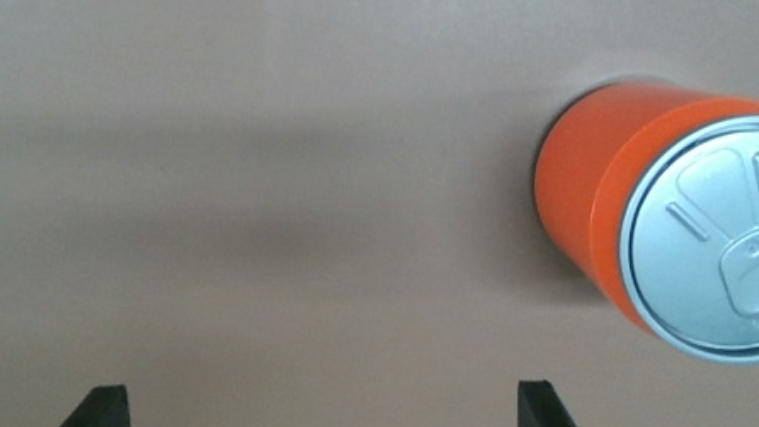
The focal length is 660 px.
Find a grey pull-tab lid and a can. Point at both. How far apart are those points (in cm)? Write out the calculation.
Grey pull-tab lid: at (747, 250), depth ~ 41.9 cm
Can: at (722, 218), depth ~ 41.7 cm
Difference in the image plane ~ 2.8 cm
Depth difference = 41.9 - 41.7 = 0.2 cm
Total distance = sqrt(difference in the image plane**2 + depth difference**2) = sqrt(2.8**2 + 0.2**2) = 2.8 cm
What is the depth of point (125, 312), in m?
0.655
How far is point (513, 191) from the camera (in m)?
0.625
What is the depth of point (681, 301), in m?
0.427
